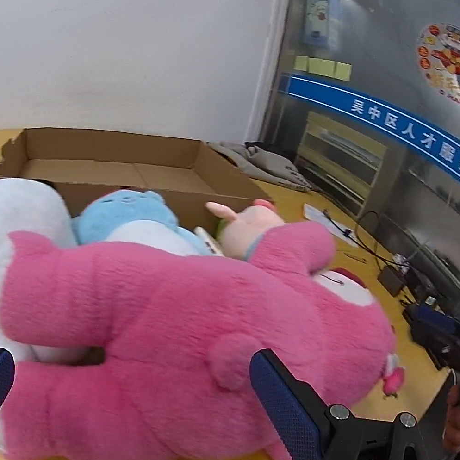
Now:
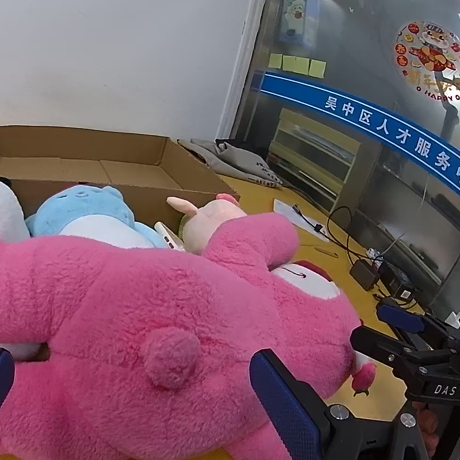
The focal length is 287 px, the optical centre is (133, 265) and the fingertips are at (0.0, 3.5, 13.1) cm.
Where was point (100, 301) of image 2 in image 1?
[166, 308]
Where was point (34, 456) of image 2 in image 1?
[88, 457]
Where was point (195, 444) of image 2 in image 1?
[248, 443]
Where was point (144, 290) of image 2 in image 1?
[208, 298]
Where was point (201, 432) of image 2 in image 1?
[254, 432]
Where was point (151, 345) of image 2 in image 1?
[219, 351]
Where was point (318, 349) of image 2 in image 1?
[355, 353]
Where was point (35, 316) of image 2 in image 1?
[96, 322]
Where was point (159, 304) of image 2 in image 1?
[223, 311]
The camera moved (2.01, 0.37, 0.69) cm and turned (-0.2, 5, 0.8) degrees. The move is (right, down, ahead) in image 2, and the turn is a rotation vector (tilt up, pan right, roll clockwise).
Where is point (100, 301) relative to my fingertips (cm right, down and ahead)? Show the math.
In image 1: (166, 308)
Lens distortion: small
Corrected for the turn = (166, 308) rotated by (0.2, -5, -0.8) degrees = (141, 306)
Shift in x = 141 - 100 = 41 px
Pixels from centre = 141 - 133 = 8 px
Depth = (focal length * move right - pixels from centre * move ahead) / shift = (287 * 2.01 - 8 * 0.69) / 41 = (576.87 - 5.52) / 41 = 571.35 / 41 = 13.9 cm
Right of the camera = (x - centre x) * depth / focal length = (100 - 133) * 13.9 / 287 = -1.6 cm
Down from the camera = (y - centre y) * depth / focal length = (301 - 265) * 13.9 / 287 = 1.7 cm
Offset = (right, down, depth) - fingertips = (-1.6, 1.7, 13.9) - (0.0, 3.5, 13.1) = (-1.6, -1.8, 0.8) cm
Between the fingers? maybe
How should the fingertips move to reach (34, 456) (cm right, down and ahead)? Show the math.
In image 1: (88, 457)
Lens distortion: too large to triangulate
Estimated depth ~ 13.2 cm
Right of the camera ~ -5.8 cm
Down from the camera ~ 11.0 cm
Offset = (right, down, depth) - fingertips = (-5.8, 11.0, 13.2) - (0.0, 3.5, 13.1) = (-5.8, 7.5, 0.1) cm
Between the fingers? no
